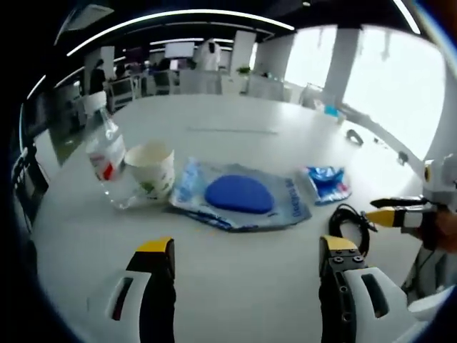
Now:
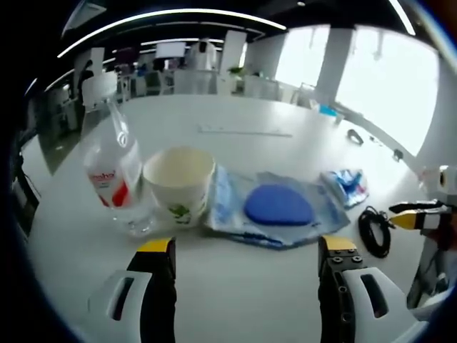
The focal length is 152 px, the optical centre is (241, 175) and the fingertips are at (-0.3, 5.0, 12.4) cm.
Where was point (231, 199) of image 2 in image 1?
[195, 185]
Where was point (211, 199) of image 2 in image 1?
[177, 183]
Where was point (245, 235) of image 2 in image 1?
[198, 213]
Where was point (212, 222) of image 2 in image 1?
[174, 200]
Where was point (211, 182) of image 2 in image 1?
[181, 170]
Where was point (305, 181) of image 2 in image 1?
[274, 174]
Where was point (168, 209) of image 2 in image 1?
[142, 186]
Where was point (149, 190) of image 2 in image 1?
[129, 170]
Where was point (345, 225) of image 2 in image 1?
[306, 218]
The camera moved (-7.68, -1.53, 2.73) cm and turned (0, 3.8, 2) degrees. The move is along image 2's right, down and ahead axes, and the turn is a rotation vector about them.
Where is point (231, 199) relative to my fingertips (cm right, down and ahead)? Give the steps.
Match in image 1: (195, 185)
Lens distortion: small
Corrected for the turn = (195, 185) rotated by (0, -3.8, -2) degrees = (184, 187)
Shift in x = 184 - 231 = -47 px
Pixels from centre = 184 - 241 = -57 px
Depth = (focal length × move right - pixels from centre × move ahead) / shift = (152 × (-7.68) - (-57) × 2.73) / (-47) = (-1167.36 - (-155.61)) / (-47) = -1011.75 / (-47) = 21.5 cm
Right of the camera = (x - centre x) × depth / focal length = (231 - 241) × 21.5 / 152 = -1.4 cm
Down from the camera = (y - centre y) × depth / focal length = (199 - 175) × 21.5 / 152 = 3.4 cm
From the fingertips = (right, down, depth) - fingertips = (-1.4, 3.4, 21.5) - (-0.3, 5.0, 12.4) = (-1.1, -1.6, 9.1) cm
Between the fingers? no
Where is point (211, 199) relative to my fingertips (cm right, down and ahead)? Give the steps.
Match in image 1: (177, 183)
Lens distortion: too large to triangulate
Estimated depth ≈ 18.8 cm
Right of the camera ≈ -3.8 cm
Down from the camera ≈ 3.1 cm
From the fingertips = (right, down, depth) - fingertips = (-3.8, 3.1, 18.8) - (-0.3, 5.0, 12.4) = (-3.5, -1.9, 6.4) cm
Between the fingers? no
